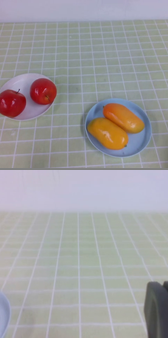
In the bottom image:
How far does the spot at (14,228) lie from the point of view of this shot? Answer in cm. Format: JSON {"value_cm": 60.7}
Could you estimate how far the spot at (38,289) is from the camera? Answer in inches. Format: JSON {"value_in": 15.3}
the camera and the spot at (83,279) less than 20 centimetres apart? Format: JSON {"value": false}
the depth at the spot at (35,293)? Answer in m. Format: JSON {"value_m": 0.380}
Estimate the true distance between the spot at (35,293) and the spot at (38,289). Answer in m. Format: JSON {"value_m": 0.011}
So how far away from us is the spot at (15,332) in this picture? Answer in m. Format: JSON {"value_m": 0.311}
